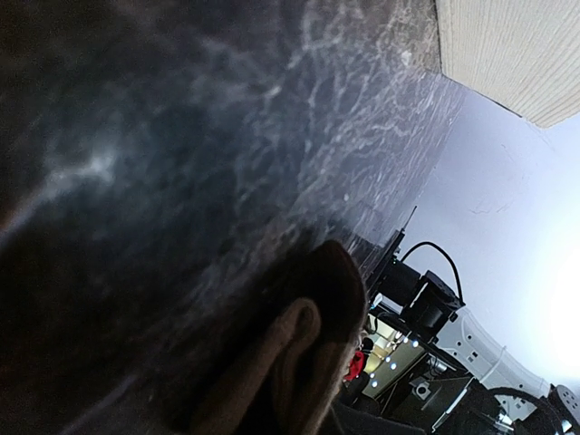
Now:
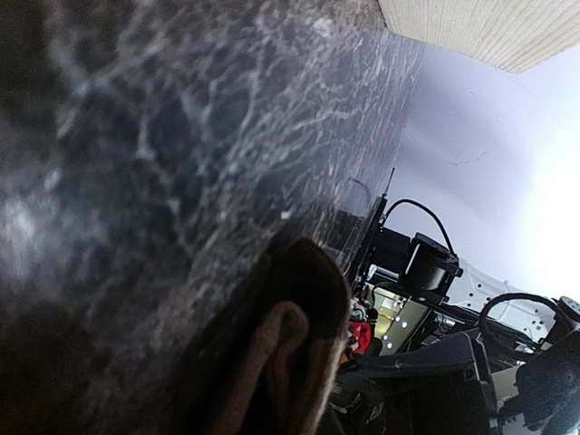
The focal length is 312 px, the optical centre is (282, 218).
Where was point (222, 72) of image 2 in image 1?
[355, 69]
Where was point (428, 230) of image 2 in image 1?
[440, 271]
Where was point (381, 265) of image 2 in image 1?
[387, 295]
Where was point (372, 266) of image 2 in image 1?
[379, 296]
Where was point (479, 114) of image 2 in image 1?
[507, 168]
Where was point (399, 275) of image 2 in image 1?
[403, 308]
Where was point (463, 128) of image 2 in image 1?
[489, 178]
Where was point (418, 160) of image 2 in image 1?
[440, 203]
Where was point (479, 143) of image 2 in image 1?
[502, 196]
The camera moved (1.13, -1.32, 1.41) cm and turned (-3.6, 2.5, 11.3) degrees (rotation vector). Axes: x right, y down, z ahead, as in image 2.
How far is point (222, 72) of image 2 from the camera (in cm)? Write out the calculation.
Same point in image 1: (355, 69)
Lens distortion: too large to triangulate
Depth: about 3.1 cm
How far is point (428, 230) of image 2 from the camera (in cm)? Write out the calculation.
Same point in image 1: (440, 271)
Lens distortion: too large to triangulate
Depth: about 65.3 cm
